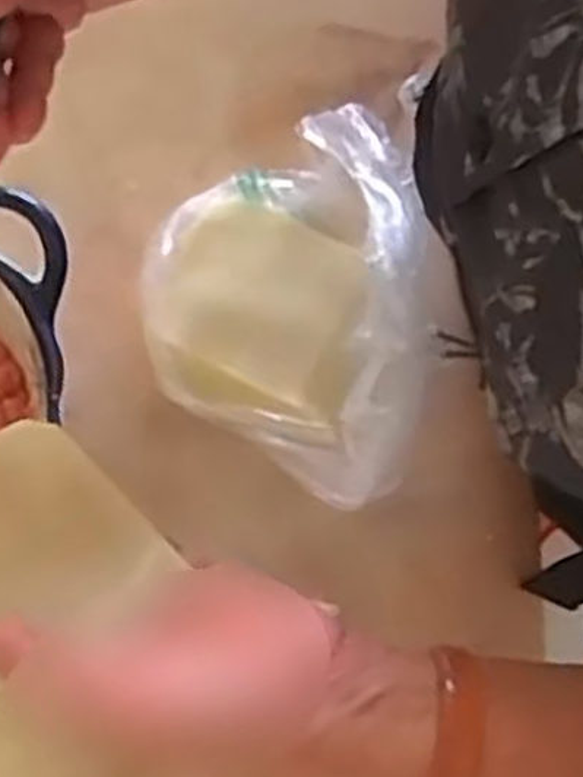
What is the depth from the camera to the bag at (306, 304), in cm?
54.2
